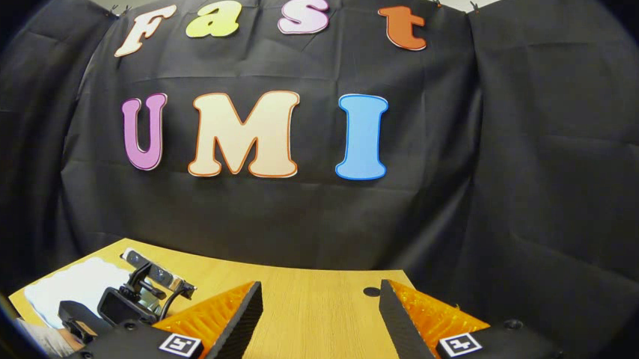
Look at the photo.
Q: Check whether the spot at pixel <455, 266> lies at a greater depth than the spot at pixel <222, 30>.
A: yes
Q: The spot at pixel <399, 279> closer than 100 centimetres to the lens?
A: yes
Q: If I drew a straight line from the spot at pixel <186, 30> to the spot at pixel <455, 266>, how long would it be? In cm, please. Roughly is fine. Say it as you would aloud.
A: one hundred sixty-five centimetres
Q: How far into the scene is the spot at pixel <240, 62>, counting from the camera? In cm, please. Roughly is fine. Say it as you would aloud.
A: seventy-four centimetres
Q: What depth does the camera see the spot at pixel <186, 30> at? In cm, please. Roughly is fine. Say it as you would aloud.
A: seventy-one centimetres
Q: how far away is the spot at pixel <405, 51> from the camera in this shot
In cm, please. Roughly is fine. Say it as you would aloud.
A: seventy-six centimetres
